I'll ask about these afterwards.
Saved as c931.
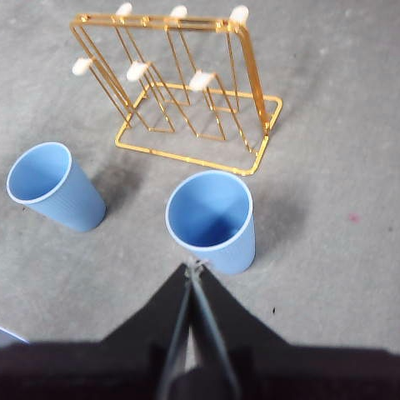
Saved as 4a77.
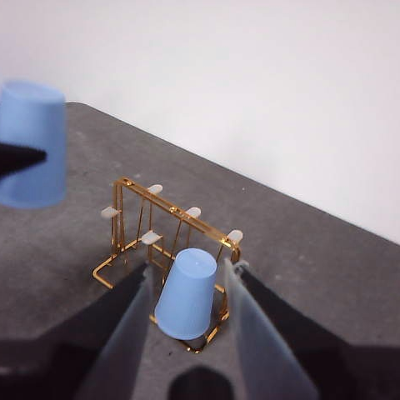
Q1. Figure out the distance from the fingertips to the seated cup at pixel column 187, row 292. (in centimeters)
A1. 36.0

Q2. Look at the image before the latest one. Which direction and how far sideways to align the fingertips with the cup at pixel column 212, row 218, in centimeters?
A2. right by 2.0

